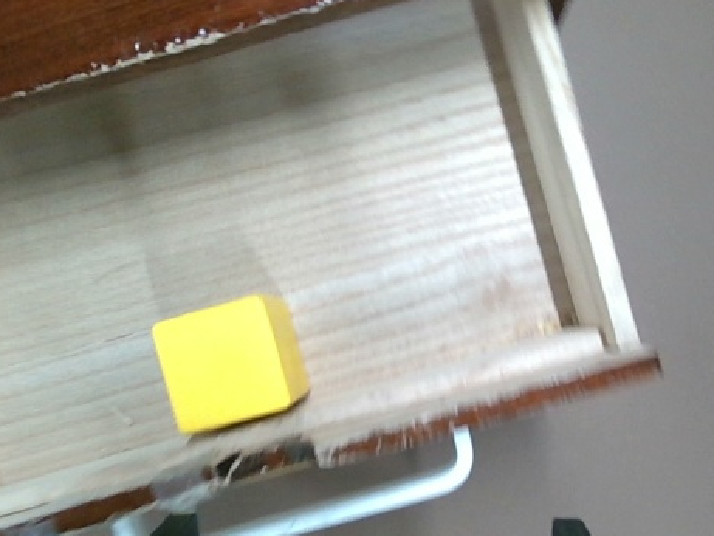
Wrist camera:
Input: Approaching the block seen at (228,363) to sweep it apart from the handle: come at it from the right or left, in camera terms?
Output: right
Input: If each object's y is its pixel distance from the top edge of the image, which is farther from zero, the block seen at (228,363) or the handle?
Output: the handle
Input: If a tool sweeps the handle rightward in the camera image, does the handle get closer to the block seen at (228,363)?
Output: no
